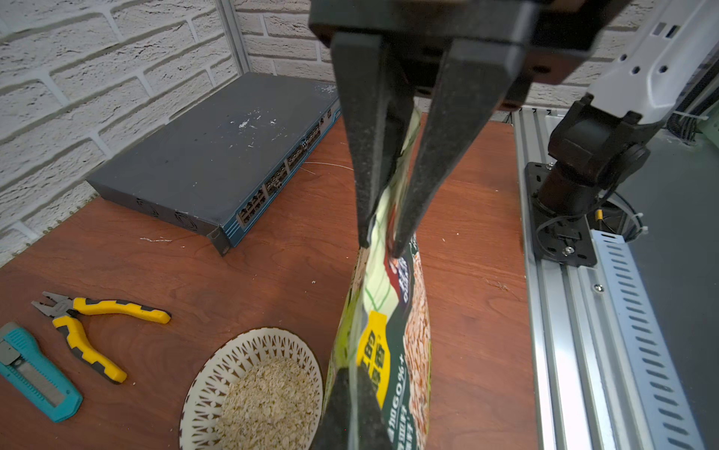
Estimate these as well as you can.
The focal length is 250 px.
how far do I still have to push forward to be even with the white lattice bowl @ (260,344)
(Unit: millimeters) Approx. 116 millimetres.
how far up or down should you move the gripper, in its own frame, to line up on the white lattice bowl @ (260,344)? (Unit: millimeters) Down: 120 millimetres.
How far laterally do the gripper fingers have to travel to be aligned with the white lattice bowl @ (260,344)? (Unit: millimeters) Left: 94 millimetres.
